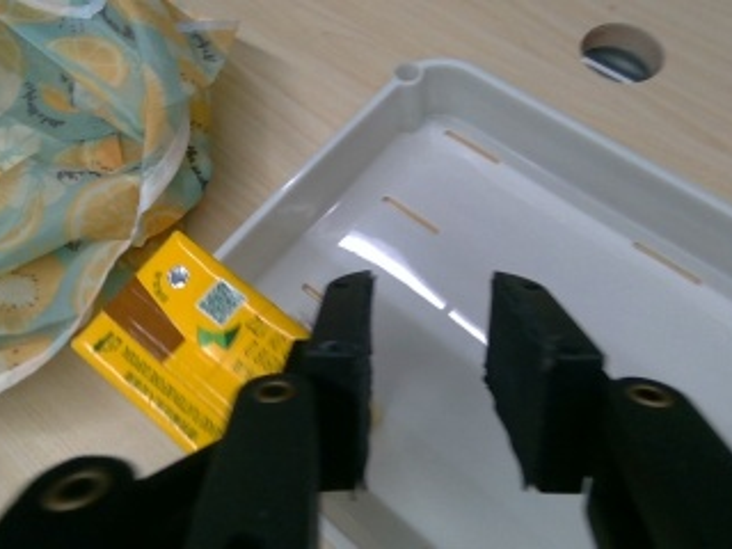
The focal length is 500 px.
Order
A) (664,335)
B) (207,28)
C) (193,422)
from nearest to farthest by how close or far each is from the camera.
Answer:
1. (193,422)
2. (664,335)
3. (207,28)

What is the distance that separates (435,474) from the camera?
0.685 feet

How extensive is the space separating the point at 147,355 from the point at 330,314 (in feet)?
0.192

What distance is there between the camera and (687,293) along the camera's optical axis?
231mm

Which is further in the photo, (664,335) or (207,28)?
(207,28)

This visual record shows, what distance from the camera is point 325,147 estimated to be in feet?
0.771

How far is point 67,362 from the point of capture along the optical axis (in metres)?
0.243

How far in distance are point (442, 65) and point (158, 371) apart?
7.98 inches

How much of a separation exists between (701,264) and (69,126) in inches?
13.82

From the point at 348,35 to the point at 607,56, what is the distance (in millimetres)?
166

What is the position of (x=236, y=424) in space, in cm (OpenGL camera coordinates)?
(-1.6, -1.9, -6.3)

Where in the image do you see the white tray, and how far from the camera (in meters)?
(701, 344), 0.221 meters

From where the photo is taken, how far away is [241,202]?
271 millimetres

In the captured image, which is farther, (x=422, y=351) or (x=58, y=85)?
(x=58, y=85)

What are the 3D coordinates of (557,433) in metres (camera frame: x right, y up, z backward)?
(0.029, -0.024, -0.074)

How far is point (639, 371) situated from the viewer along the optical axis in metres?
0.218

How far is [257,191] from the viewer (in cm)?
27.3

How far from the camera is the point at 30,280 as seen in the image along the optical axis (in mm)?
214
